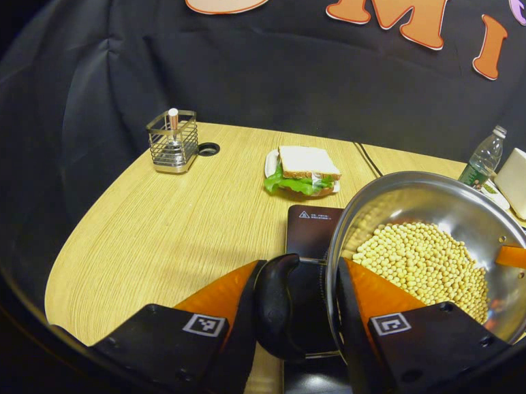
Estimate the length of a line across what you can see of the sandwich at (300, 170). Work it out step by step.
Actual span ≈ 14.8 cm
Edges: (266, 168), (340, 174)
Apparent span = √((340 - 266)² + (174 - 168)²) = 74 px
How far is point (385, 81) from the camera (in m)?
0.546
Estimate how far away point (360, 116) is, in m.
0.623
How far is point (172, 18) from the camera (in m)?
0.412
